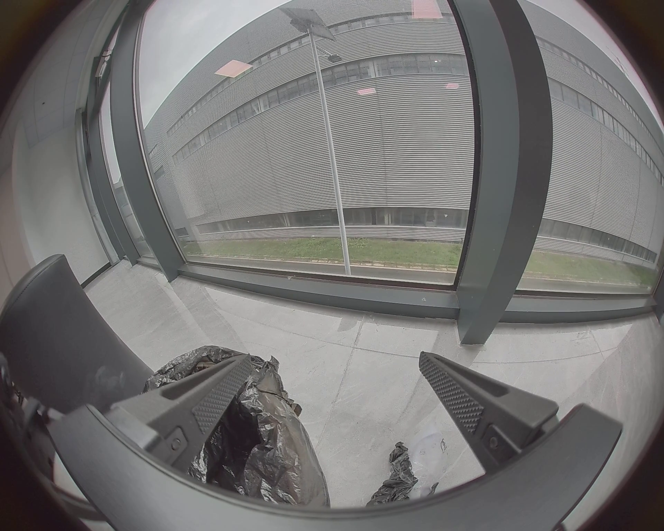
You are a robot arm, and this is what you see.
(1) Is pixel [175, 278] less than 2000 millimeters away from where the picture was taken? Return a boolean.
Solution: True
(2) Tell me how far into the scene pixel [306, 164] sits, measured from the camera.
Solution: 438 millimeters
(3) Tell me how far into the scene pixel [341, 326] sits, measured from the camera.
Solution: 471 millimeters
